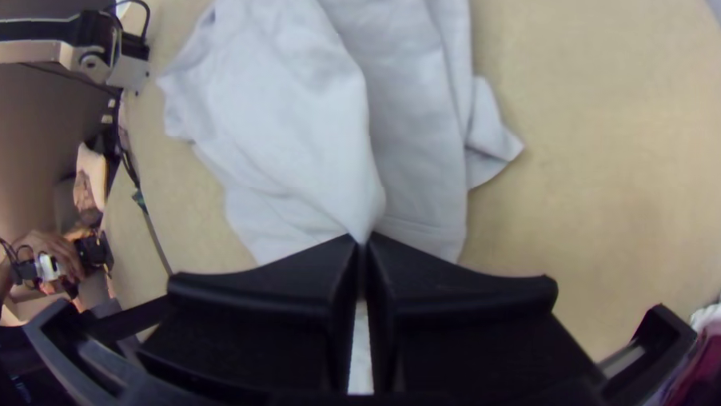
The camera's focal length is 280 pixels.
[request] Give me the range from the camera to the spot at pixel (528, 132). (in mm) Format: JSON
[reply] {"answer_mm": 147}
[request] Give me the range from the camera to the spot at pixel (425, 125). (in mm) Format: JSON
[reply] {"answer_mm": 140}
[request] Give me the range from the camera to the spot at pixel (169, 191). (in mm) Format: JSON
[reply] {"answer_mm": 267}
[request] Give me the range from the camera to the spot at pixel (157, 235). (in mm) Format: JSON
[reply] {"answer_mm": 290}
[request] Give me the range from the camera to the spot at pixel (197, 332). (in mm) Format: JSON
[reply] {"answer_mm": 36}
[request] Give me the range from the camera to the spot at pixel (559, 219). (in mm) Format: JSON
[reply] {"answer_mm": 147}
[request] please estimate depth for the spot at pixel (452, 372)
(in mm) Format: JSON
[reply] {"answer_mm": 32}
